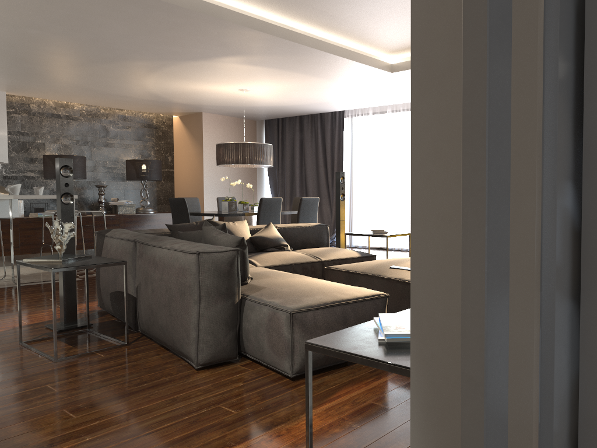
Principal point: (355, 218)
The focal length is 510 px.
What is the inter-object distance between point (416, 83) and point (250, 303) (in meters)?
2.29

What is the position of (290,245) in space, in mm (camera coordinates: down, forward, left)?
(285, 5429, 687)

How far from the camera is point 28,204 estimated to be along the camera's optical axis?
8.01 metres

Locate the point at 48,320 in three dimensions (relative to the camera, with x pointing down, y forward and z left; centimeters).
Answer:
(81, 408, 244)

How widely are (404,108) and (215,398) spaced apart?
23.6 feet

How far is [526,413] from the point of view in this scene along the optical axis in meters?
0.67

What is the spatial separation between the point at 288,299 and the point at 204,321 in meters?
0.49

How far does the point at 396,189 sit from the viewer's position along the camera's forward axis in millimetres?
9150

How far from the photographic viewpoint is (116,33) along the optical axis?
4.78 meters

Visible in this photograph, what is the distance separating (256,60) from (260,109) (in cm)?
334

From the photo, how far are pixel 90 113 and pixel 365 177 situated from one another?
4.84 meters

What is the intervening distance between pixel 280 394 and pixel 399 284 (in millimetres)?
1376

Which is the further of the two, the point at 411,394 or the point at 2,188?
the point at 2,188

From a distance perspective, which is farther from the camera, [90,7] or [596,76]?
[90,7]

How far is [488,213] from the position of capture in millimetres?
536

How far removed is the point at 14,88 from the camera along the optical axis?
7.19m

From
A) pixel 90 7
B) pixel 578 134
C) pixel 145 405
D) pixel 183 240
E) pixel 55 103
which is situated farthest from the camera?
pixel 55 103

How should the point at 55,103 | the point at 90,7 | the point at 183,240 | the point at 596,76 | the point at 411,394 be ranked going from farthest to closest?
the point at 55,103
the point at 90,7
the point at 183,240
the point at 411,394
the point at 596,76

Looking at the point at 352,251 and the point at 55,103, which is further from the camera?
the point at 55,103

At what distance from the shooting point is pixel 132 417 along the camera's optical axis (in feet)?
7.51

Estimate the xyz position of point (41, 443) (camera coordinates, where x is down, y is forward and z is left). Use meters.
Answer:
(0.90, 2.05, 1.25)

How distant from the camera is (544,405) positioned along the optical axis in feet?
2.34

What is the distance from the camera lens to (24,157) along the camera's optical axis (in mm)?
7951
